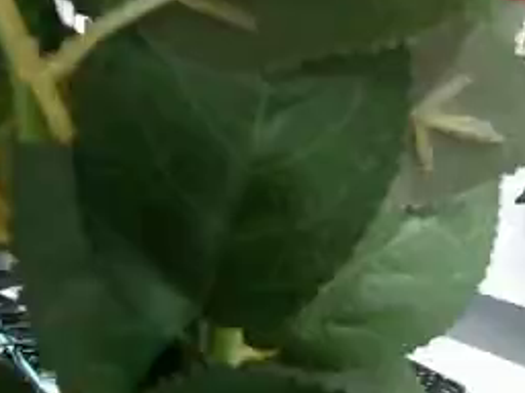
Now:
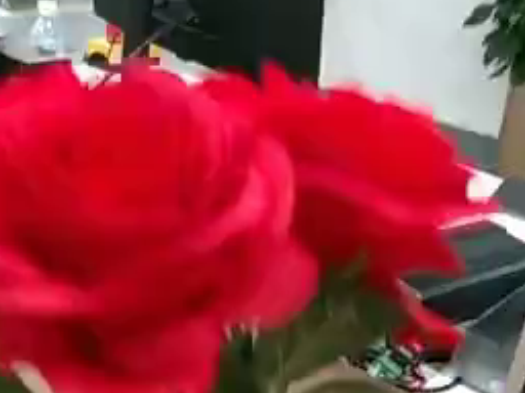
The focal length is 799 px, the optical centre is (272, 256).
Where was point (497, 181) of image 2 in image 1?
out of view
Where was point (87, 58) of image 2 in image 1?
hidden
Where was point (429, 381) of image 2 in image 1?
out of view
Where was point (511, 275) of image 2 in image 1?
out of view
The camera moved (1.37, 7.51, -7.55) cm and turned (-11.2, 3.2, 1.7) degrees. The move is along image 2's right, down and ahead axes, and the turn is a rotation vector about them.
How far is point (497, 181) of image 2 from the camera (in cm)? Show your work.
Match in image 1: out of view, so can't triangulate
Estimated depth ~ 134.5 cm
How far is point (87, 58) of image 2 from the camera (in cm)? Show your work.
Match in image 1: hidden, so can't triangulate
Estimated depth ~ 166.1 cm
